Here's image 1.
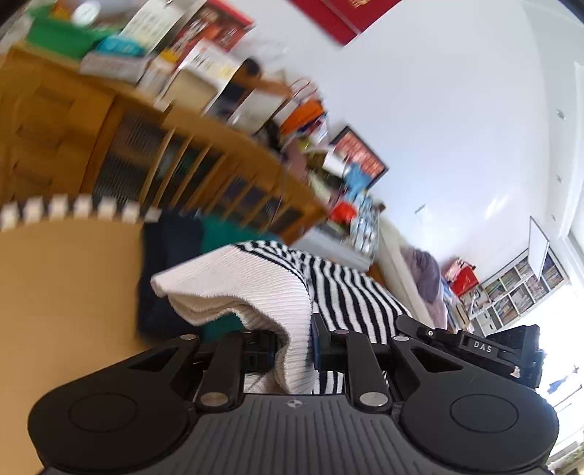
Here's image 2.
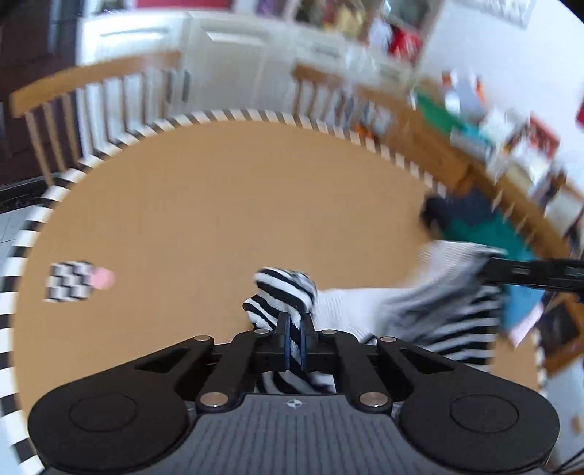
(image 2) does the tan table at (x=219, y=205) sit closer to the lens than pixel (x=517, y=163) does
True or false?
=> true
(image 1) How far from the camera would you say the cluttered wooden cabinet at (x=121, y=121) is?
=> 0.567 meters
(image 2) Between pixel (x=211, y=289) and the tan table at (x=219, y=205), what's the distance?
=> 0.119 meters
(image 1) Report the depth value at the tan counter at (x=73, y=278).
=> 0.276 meters
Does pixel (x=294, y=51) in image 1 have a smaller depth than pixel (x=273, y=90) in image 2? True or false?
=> true
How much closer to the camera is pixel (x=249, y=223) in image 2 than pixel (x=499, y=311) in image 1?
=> 2.649 meters
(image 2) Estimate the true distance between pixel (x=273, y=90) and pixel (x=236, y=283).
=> 1.177 meters
